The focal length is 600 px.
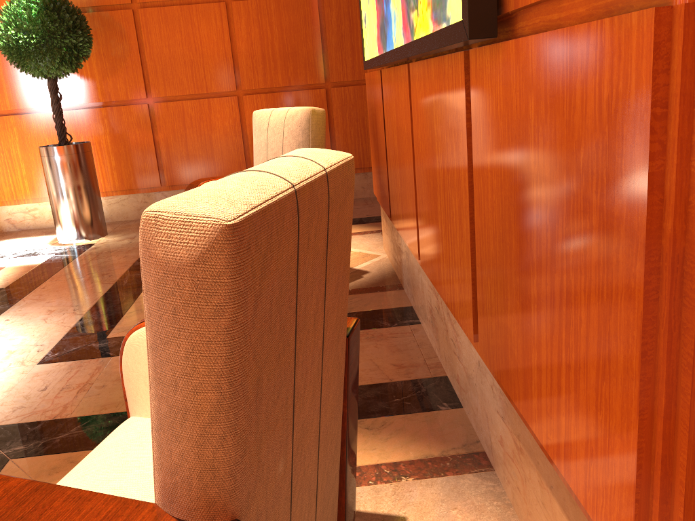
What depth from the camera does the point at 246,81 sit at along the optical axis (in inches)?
213

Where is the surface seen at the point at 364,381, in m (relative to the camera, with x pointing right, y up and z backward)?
(0.06, -0.54, -2.22)

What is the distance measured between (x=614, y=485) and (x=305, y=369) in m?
0.48

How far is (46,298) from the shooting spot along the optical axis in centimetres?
353

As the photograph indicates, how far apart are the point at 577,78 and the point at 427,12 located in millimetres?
719

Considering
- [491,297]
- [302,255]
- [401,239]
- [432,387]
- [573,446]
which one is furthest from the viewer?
[401,239]

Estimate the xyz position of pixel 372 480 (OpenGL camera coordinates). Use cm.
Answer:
(7, -68, -167)

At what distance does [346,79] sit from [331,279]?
467 centimetres

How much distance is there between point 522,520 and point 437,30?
1.18m

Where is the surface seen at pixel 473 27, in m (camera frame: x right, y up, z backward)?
(0.23, 0.39, -1.12)

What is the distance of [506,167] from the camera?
1.20 m

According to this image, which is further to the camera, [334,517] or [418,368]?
[418,368]

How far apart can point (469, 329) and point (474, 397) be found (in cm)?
30

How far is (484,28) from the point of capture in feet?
3.68

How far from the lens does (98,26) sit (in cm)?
520

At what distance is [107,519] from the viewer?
2.41 feet

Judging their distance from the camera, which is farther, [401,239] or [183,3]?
[183,3]

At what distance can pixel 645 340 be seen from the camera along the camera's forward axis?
747mm

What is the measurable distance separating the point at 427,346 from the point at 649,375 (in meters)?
1.73

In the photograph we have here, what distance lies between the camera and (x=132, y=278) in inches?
149

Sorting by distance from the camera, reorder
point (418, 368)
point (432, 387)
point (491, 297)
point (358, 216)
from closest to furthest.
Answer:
point (491, 297)
point (432, 387)
point (418, 368)
point (358, 216)

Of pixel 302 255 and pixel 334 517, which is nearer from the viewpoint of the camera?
pixel 302 255

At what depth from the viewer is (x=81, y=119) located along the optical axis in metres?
5.37
